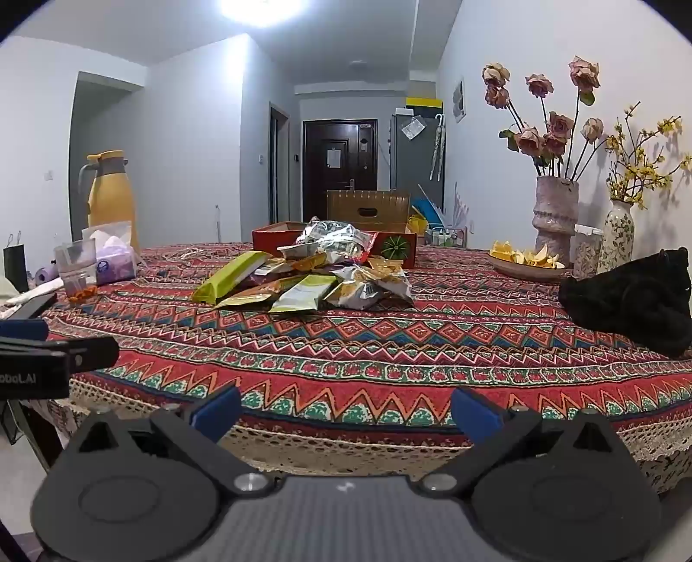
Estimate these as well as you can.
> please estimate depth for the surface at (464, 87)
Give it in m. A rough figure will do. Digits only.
1.79
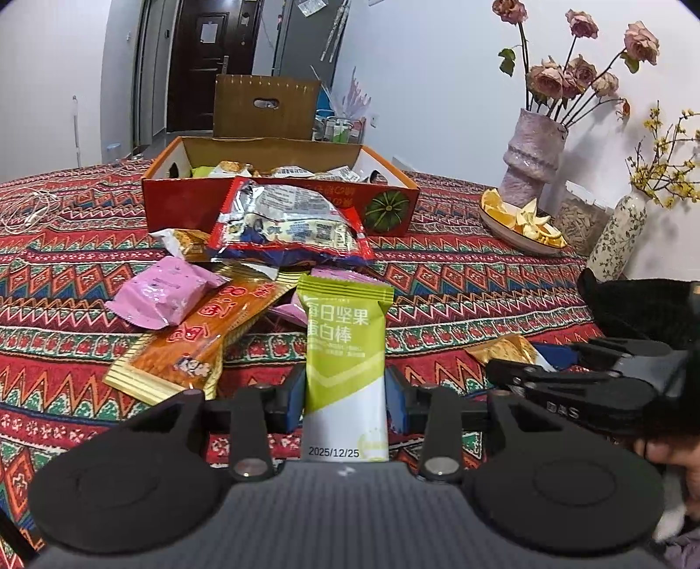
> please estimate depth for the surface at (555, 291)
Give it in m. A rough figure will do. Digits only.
0.38
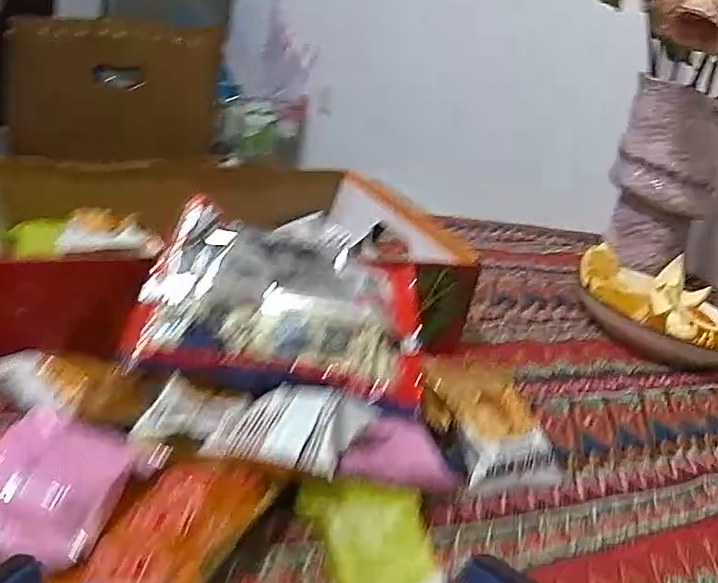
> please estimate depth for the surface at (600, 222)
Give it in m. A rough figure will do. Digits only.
1.02
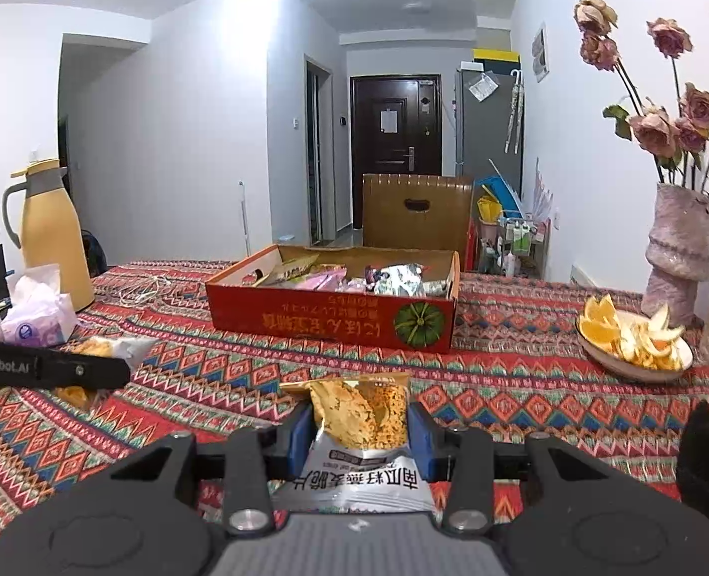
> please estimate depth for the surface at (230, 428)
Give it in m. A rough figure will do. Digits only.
0.29
